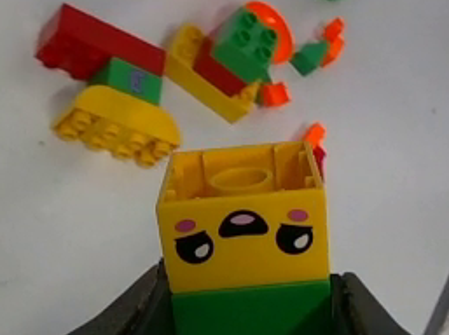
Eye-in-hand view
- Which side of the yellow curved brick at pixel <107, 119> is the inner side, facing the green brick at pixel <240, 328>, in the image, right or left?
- right
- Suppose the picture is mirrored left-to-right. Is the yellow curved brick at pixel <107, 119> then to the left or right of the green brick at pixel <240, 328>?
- right
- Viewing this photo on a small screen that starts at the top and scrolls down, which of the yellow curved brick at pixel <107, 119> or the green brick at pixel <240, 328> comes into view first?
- the yellow curved brick
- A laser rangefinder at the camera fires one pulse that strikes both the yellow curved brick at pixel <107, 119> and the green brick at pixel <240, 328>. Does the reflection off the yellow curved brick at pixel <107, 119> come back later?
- yes
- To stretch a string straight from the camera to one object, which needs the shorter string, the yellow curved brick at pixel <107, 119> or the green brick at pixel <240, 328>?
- the green brick
